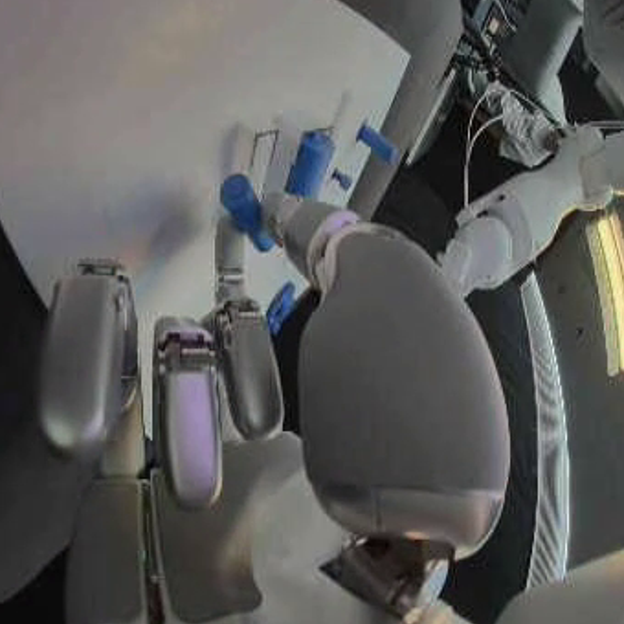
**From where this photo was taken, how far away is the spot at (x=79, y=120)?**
0.046 m

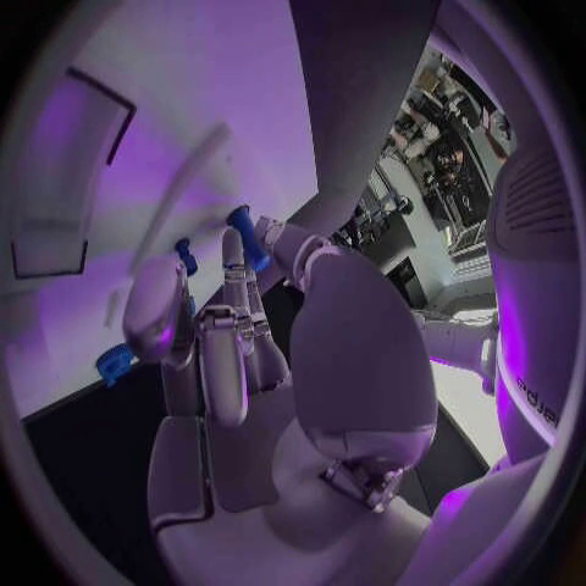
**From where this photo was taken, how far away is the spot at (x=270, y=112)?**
0.076 m

